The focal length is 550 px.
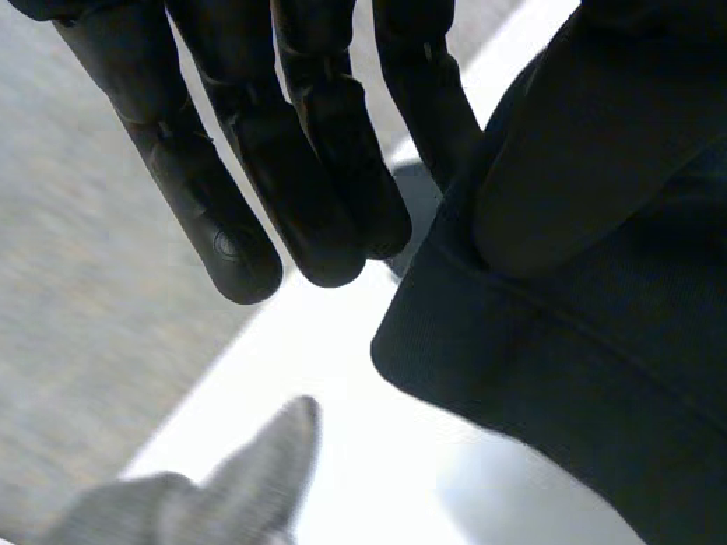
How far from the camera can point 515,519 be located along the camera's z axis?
21.8cm

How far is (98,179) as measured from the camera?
0.58 m

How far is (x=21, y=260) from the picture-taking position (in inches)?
22.47

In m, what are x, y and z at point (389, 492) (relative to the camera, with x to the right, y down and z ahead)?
(0.014, 0.116, 0.283)

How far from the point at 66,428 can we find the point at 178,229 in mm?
251

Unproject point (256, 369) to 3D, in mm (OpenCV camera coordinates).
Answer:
(-104, 96, 541)

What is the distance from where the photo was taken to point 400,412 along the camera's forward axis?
0.32 metres

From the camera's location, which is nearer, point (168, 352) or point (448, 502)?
point (448, 502)

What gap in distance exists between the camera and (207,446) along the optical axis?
50.3cm

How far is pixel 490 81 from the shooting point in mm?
600

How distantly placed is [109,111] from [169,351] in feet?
0.87

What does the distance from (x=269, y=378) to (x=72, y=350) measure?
9.75 inches

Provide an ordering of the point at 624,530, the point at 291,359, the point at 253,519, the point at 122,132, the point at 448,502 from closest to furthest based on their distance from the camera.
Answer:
the point at 624,530 < the point at 448,502 < the point at 253,519 < the point at 291,359 < the point at 122,132

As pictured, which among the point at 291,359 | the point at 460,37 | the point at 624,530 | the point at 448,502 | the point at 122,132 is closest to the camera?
the point at 624,530

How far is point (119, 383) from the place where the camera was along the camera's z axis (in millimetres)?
623

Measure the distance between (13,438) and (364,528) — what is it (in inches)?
19.40

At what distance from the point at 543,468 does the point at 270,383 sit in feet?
1.01

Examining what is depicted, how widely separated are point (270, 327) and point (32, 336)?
246 millimetres

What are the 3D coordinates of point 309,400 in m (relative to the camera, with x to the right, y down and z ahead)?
(-0.037, 0.089, 0.380)

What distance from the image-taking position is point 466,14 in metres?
0.70

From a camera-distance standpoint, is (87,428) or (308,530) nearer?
(308,530)

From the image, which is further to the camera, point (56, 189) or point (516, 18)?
point (516, 18)

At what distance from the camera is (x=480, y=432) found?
0.27 metres
